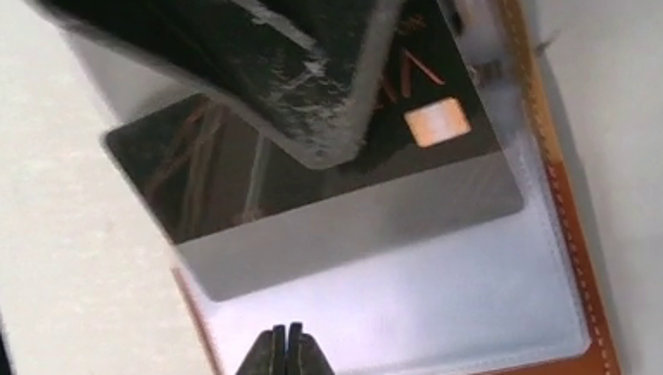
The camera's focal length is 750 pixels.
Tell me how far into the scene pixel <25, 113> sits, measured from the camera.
It's about 212 mm away.
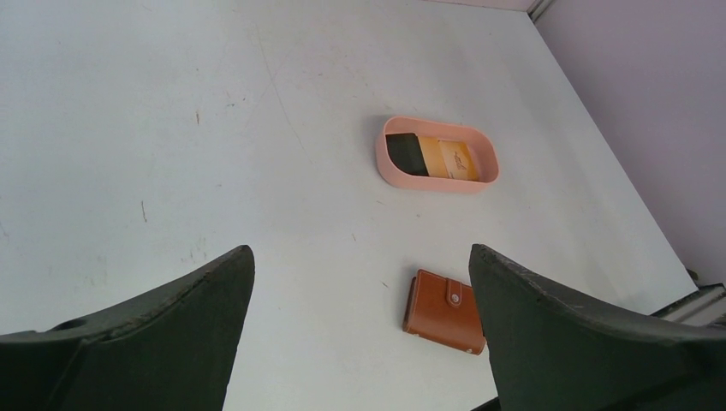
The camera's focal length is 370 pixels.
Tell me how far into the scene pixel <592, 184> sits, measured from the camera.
It's about 693 mm away.
